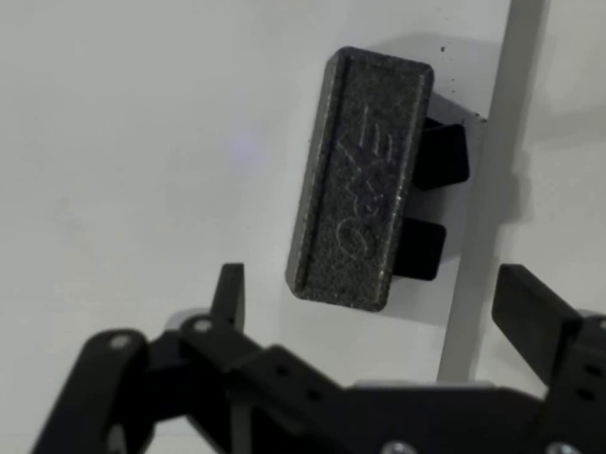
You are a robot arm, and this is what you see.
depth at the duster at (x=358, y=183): 230 mm
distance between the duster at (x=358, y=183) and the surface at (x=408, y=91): 52 mm
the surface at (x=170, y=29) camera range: 224 mm
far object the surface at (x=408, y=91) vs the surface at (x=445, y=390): the surface at (x=408, y=91)
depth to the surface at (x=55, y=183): 217 mm
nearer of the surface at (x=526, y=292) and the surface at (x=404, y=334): the surface at (x=526, y=292)
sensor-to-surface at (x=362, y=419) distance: 76 mm
